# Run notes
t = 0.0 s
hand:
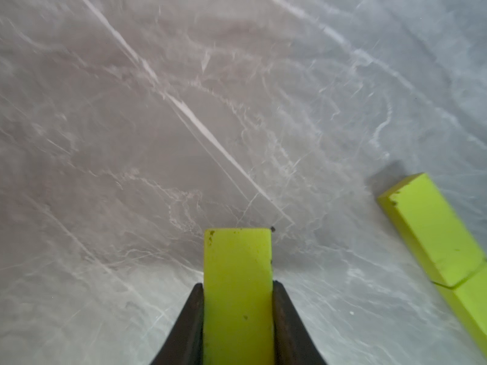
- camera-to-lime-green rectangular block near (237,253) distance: 9.1 centimetres
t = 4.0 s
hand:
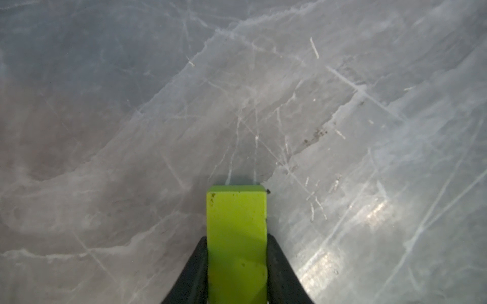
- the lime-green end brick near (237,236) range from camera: 8.3 centimetres
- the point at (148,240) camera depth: 10.4 centimetres
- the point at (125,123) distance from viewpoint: 10.5 centimetres
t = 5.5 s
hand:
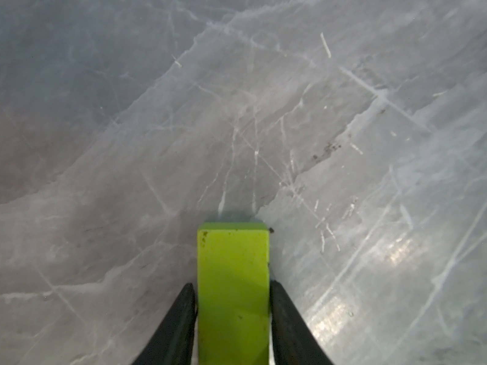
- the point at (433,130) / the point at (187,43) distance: 12.4 centimetres
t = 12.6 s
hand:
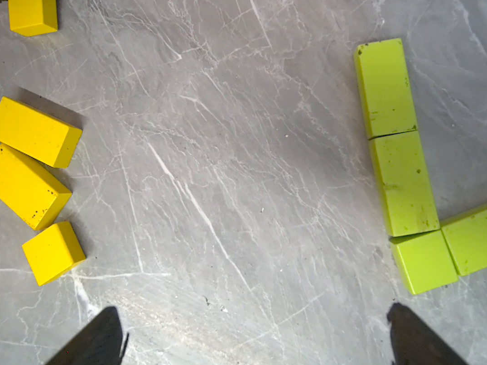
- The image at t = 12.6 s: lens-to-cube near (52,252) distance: 22.6 centimetres
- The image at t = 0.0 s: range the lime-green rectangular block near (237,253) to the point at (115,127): 13.9 centimetres
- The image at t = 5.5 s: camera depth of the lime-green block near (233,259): 8.6 centimetres
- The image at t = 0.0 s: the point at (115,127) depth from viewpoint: 16.0 centimetres
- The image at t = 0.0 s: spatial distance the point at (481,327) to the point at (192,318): 17.0 centimetres
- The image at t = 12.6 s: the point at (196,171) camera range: 23.0 centimetres
